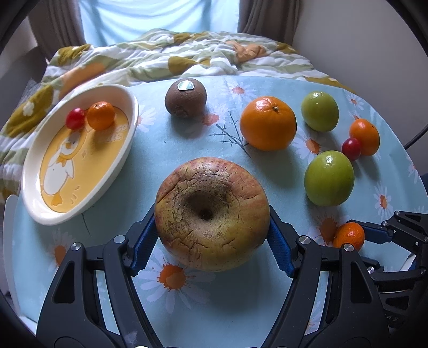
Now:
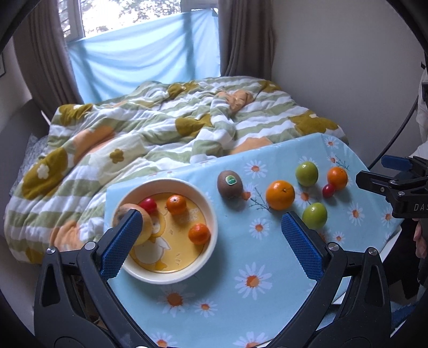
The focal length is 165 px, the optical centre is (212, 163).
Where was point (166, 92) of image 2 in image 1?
[171, 38]
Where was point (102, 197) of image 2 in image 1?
hidden
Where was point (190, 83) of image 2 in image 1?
[200, 33]
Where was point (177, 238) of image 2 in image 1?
[86, 163]
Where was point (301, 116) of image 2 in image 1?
[318, 79]
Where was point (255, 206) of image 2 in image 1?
[220, 137]
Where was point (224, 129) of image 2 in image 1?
[220, 67]
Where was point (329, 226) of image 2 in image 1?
[347, 209]
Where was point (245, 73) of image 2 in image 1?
[263, 35]
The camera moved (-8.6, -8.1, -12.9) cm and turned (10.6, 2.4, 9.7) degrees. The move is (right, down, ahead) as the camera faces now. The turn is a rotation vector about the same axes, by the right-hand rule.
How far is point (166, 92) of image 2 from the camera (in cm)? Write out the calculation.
Match in image 1: (171, 38)
Lens distortion: too large to triangulate
Estimated depth ≈ 100.2 cm
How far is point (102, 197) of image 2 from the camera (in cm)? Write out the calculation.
Match in image 1: hidden, so can't triangulate
Estimated depth ≈ 52.6 cm
